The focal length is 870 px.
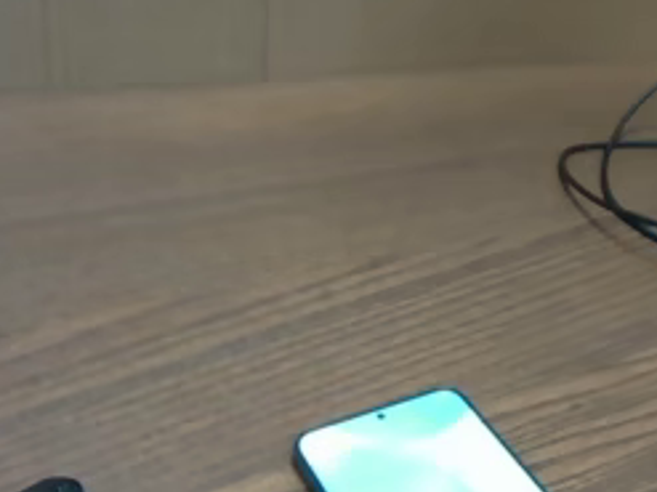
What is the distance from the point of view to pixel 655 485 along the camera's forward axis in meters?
0.335

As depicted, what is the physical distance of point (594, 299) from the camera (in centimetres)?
44.8

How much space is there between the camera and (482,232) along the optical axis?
0.499 meters

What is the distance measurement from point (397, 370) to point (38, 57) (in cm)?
35.4

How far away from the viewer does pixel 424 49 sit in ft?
2.352

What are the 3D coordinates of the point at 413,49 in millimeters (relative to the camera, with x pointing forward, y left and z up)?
(712, -71, 162)

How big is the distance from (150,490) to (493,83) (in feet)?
1.600

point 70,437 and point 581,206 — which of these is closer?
point 70,437

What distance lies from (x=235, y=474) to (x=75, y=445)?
60 millimetres

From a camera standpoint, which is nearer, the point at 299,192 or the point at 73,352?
the point at 73,352

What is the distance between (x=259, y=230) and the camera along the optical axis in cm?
48.6

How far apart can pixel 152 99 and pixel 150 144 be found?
0.237 feet

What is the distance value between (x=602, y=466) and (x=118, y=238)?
0.268m

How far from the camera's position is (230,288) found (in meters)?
0.438

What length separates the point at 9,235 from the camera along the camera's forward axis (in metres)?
0.469

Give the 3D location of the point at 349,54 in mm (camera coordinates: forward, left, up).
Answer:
(693, -19, 151)

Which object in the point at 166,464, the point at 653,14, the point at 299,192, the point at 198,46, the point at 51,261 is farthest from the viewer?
the point at 653,14

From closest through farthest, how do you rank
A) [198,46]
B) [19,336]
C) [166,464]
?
[166,464]
[19,336]
[198,46]

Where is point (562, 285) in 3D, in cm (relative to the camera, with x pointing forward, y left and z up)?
(45.6, -12.6, -2.2)

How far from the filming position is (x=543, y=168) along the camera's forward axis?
0.579 m

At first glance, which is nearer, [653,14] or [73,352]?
[73,352]

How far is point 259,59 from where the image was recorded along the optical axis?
2.187 ft

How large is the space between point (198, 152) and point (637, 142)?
1.045 feet
